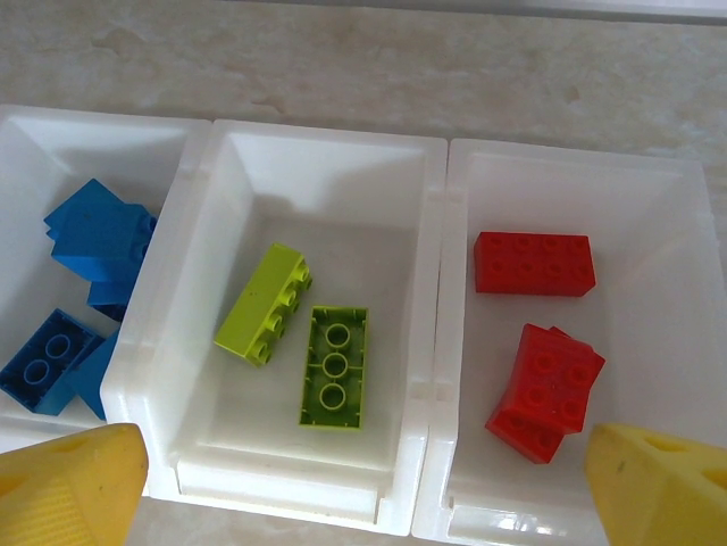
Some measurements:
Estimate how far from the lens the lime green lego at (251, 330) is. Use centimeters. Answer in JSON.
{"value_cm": 23.1}

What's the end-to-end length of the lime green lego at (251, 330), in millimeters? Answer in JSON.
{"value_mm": 63}

